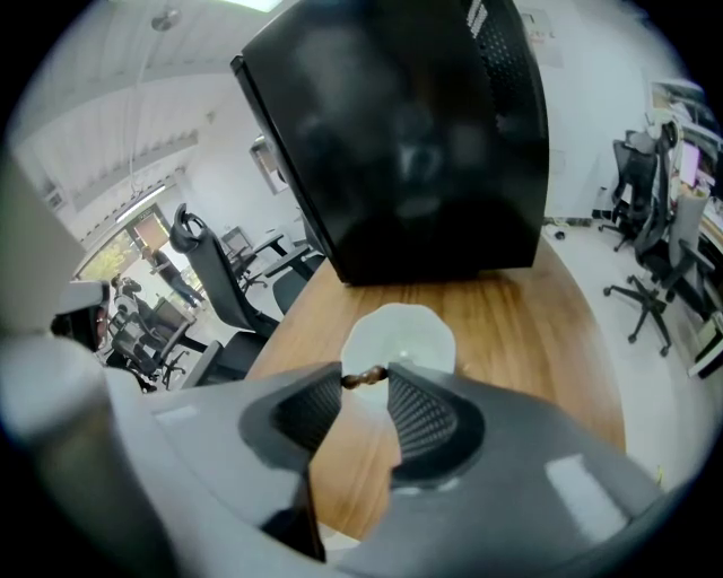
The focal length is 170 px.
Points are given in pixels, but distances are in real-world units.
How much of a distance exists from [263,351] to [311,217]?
0.950 feet

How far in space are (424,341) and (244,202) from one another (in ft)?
12.053

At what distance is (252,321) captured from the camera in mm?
665

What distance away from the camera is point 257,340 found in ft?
2.677

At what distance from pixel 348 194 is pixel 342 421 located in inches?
12.27

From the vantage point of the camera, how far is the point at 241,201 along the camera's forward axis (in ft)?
8.471

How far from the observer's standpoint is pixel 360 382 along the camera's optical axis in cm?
10.0

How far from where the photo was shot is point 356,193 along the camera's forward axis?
0.744ft

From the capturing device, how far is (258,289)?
244.8cm

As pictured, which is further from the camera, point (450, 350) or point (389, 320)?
point (389, 320)

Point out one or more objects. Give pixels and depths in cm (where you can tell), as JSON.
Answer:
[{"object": "cup", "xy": [399, 338], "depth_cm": 18.8}, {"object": "small brown spoon", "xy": [365, 379]}]

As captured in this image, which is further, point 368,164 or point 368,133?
point 368,164

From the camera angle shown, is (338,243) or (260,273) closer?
(338,243)

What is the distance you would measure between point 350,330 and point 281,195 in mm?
2768

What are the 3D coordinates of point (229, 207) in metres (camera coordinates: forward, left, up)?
(2.756, 2.736, 1.594)

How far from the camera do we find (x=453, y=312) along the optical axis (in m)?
0.248

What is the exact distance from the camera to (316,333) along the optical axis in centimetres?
31.1

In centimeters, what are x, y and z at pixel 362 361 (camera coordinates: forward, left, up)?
(16.4, 0.2, -7.8)
